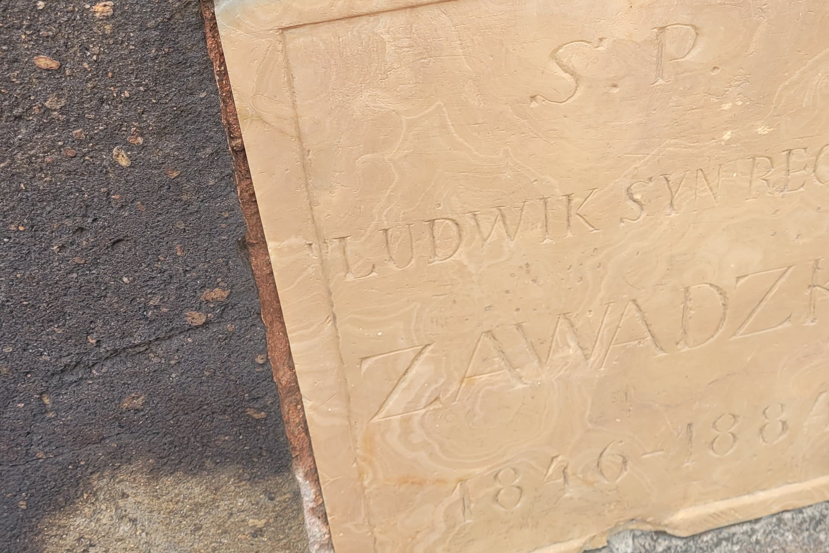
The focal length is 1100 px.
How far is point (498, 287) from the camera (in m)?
0.705
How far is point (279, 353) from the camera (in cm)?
70.5
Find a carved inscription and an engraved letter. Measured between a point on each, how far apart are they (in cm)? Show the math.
Carved inscription: at (629, 204), depth ~ 70.0 cm
Engraved letter: at (403, 379), depth ~ 72.4 cm
Difference in the image plane ~ 18.5 cm
Depth difference = 72.4 - 70.0 = 2.4 cm
Total distance = sqrt(difference in the image plane**2 + depth difference**2) = sqrt(18.5**2 + 2.4**2) = 18.7 cm
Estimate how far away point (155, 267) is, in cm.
64.4
